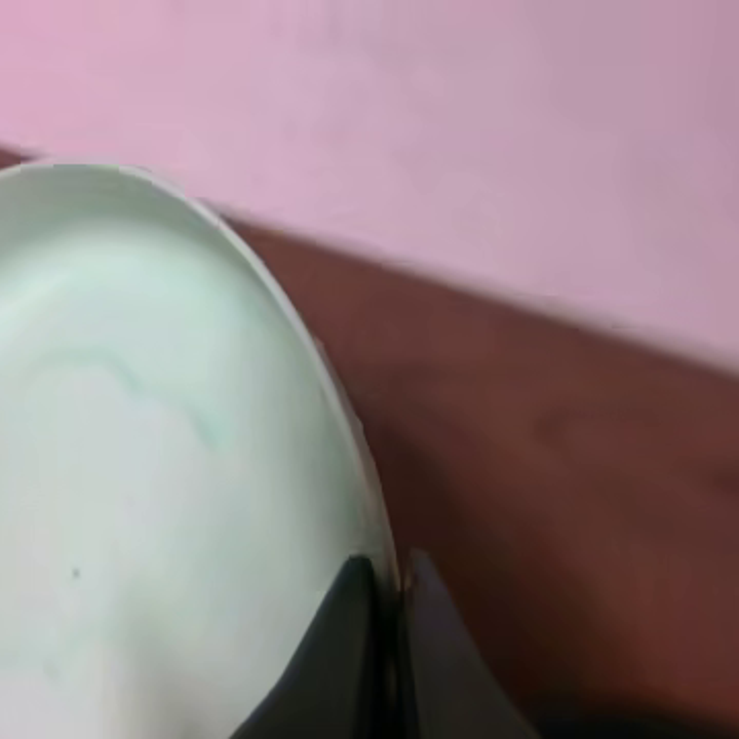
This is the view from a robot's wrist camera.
**Question:** How far must I translate sideways so my jaws align with the white plate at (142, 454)? Tell me briefly.
**Answer:** From here, 0.049 m left.

**Question:** What advance is still needed to bring the fingertips level with the white plate? Tell me briefly.
**Answer:** 0.047 m or so.

